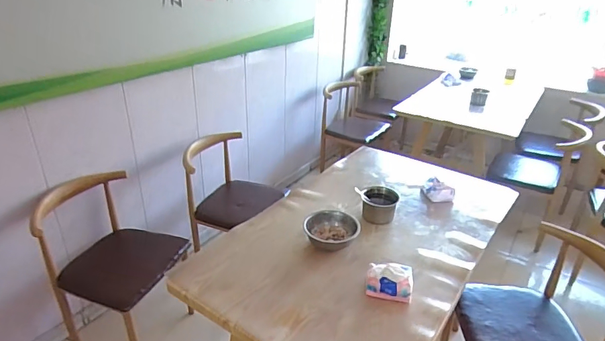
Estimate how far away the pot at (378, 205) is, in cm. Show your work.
Endpoints: (379, 185), (379, 224)
Physical size ≈ 13.8 cm
Apparent size = 224 - 185 = 39 px
Focal length ≈ 410 px
Depth = focal length * physical size / apparent size = 410 * 13.8 / 39 = 145.1 cm
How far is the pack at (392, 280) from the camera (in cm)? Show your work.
Endpoints: (365, 282), (413, 282)
Physical size ≈ 13.0 cm
Apparent size = 413 - 365 = 48 px
Depth = focal length * physical size / apparent size = 410 * 13.0 / 48 = 111.0 cm
